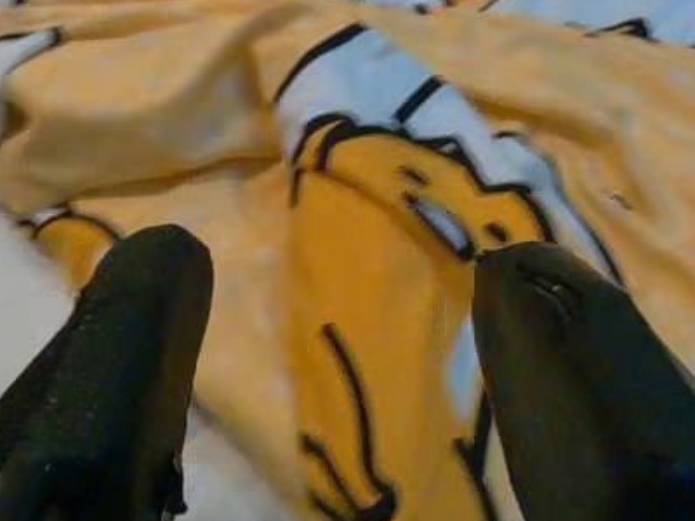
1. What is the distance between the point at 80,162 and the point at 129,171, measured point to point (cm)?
2.6 cm
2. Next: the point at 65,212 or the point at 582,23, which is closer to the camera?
the point at 65,212
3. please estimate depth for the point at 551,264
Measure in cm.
8.9 cm
